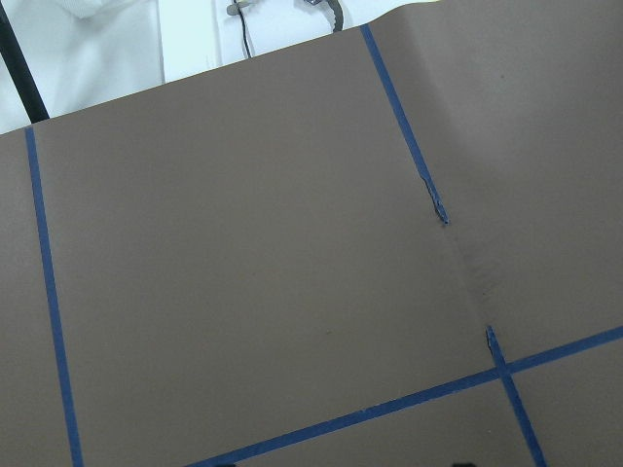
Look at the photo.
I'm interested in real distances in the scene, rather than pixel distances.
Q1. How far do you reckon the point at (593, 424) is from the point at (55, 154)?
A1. ~606 mm

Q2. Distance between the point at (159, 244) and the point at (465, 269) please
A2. Somewhere around 312 mm.

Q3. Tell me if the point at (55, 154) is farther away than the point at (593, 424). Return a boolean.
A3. true

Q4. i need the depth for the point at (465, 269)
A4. I'd estimate 444 mm.

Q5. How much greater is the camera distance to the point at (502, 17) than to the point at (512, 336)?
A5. The point at (502, 17) is 87 mm farther back.

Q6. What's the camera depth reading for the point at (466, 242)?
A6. That's 450 mm.

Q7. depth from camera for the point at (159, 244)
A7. Looks like 472 mm.

